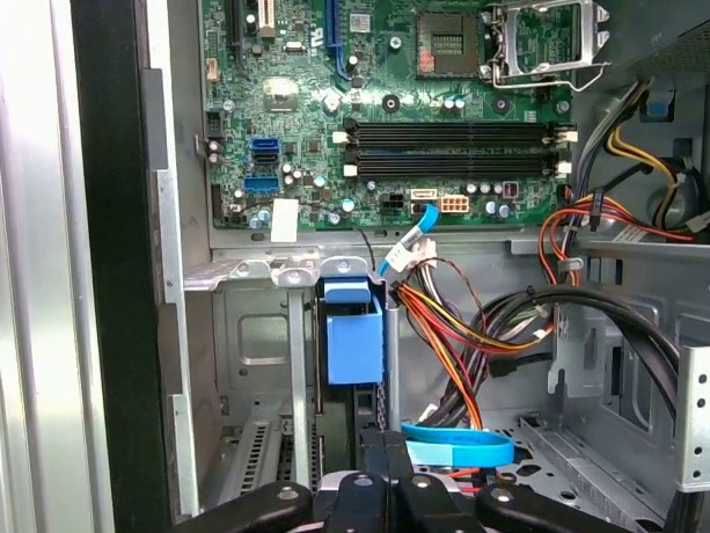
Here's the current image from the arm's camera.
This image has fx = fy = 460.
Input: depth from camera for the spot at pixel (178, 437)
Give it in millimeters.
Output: approx. 159 millimeters
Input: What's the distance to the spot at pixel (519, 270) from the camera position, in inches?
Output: approx. 13.1 inches
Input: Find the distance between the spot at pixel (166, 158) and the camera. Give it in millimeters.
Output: approx. 151 millimeters
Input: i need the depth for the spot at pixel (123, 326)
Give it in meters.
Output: approx. 0.148 meters
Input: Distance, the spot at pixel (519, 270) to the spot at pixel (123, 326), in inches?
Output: approx. 10.6 inches
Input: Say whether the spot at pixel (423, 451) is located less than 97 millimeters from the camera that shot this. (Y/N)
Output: N
